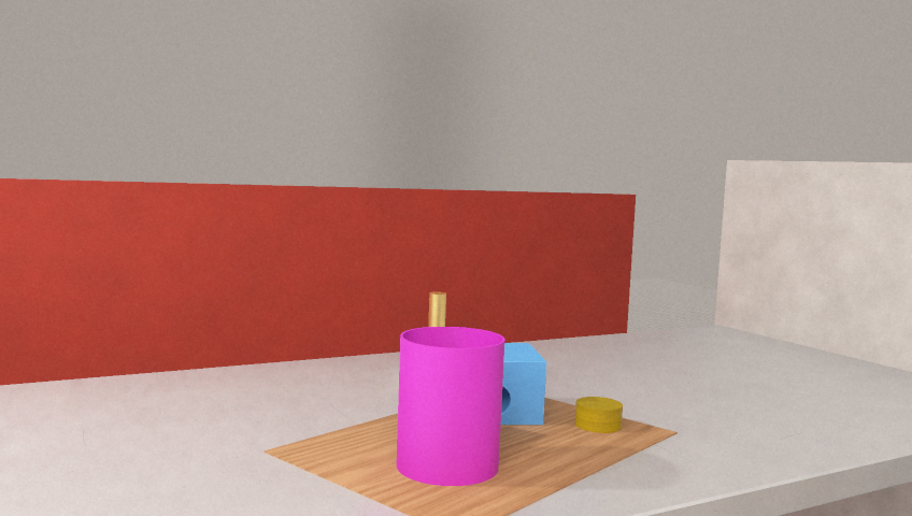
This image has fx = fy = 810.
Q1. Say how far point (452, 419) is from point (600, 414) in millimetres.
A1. 196

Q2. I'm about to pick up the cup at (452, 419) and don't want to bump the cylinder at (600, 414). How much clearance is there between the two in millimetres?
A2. 122

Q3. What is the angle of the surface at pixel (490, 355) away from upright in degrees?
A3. 0

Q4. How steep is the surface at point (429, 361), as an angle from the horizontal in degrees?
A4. 90

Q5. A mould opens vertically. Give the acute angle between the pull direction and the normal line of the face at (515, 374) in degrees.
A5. 90

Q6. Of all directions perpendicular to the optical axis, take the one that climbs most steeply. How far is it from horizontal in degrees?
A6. 84

